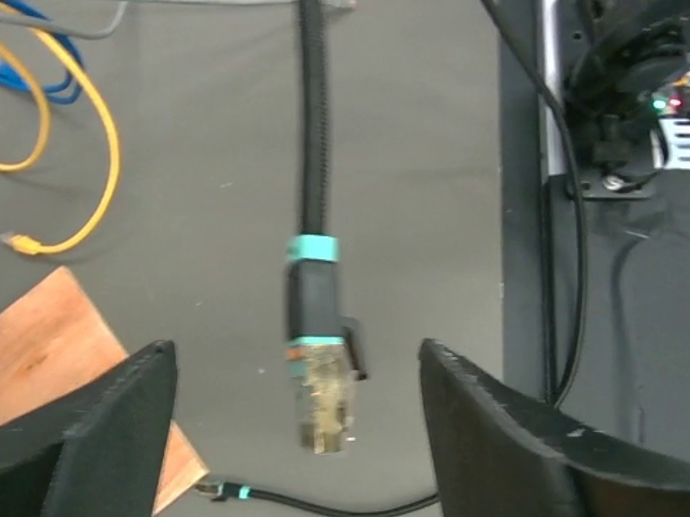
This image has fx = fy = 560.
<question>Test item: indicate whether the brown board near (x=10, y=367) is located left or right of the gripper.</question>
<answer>left</answer>
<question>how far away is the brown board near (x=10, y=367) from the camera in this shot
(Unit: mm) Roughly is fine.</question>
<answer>482</answer>
